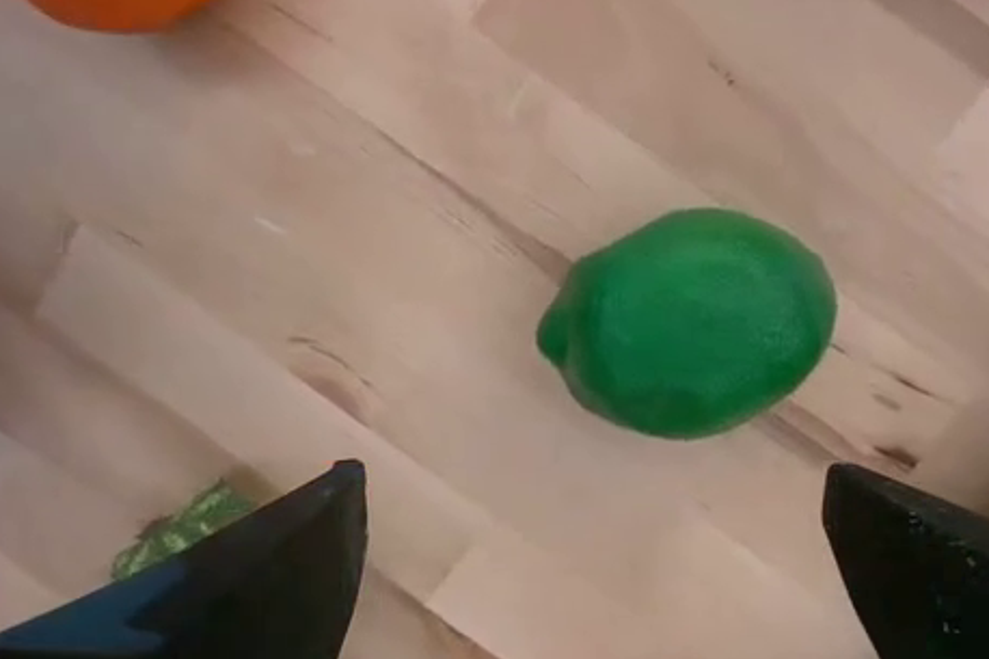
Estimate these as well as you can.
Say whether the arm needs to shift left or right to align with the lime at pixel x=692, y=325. right
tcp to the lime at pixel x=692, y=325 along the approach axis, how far 86 mm
